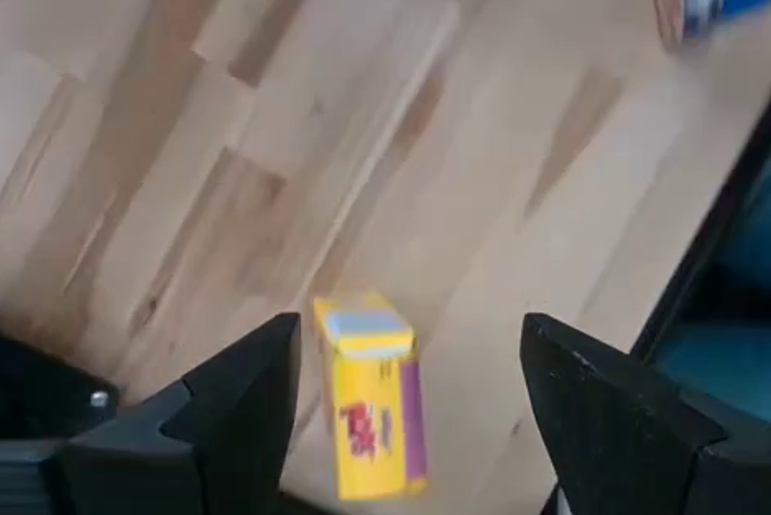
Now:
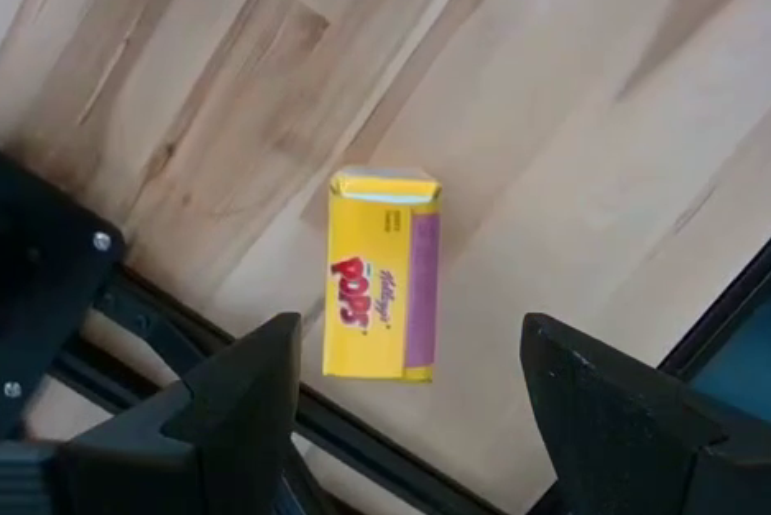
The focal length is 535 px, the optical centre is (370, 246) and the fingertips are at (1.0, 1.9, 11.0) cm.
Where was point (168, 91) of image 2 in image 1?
[148, 252]
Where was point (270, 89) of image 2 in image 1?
[239, 240]
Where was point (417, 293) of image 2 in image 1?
[409, 420]
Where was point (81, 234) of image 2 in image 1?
[78, 395]
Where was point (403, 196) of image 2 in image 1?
[390, 347]
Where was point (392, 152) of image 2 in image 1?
[351, 281]
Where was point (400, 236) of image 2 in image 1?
[391, 379]
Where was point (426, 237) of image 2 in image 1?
[411, 375]
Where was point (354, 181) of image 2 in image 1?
[347, 338]
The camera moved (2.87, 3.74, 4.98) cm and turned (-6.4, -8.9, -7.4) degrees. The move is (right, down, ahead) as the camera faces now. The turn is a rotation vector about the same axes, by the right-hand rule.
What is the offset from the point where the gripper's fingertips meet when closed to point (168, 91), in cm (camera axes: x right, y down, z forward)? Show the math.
Same point in image 1: (148, 252)
Lens distortion: small
Without the rotation = (148, 252) rotated by (6.4, 8.9, 7.4) degrees = (244, 171)
Parallax in y = 171 - 91 = 80 px
Pixels from centre = 171 - 246 = -75 px
Depth = (focal length * move down - pixels from centre * move ahead) / parallax = (535 * 3.74 - (-75) * 4.98) / 80 = (2000.9 - (-373.5)) / 80 = 2374.4 / 80 = 29.7 cm
Right of the camera = (x - centre x) * depth / focal length = (168 - 370) * 29.7 / 535 = -11.2 cm
Down from the camera = (y - centre y) * depth / focal length = (91 - 246) * 29.7 / 535 = -8.6 cm
From the fingertips = (right, down, depth) - fingertips = (-11.2, -8.6, 29.7) - (1.0, 1.9, 11.0) = (-12.2, -10.5, 18.7) cm
Between the fingers? no
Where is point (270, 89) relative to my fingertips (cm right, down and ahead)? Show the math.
Same point in image 1: (239, 240)
Lens distortion: small
Without the rotation = (239, 240) rotated by (6.4, 8.9, 7.4) degrees = (329, 170)
Parallax in y = 170 - 89 = 81 px
Pixels from centre = 170 - 246 = -76 px
Depth = (focal length * move down - pixels from centre * move ahead) / parallax = (535 * 3.74 - (-76) * 4.98) / 81 = (2000.9 - (-378.48)) / 81 = 2379.38 / 81 = 29.4 cm
Right of the camera = (x - centre x) * depth / focal length = (270 - 370) * 29.4 / 535 = -5.5 cm
Down from the camera = (y - centre y) * depth / focal length = (89 - 246) * 29.4 / 535 = -8.6 cm
From the fingertips = (right, down, depth) - fingertips = (-5.5, -8.6, 29.4) - (1.0, 1.9, 11.0) = (-6.5, -10.5, 18.4) cm
Between the fingers? no
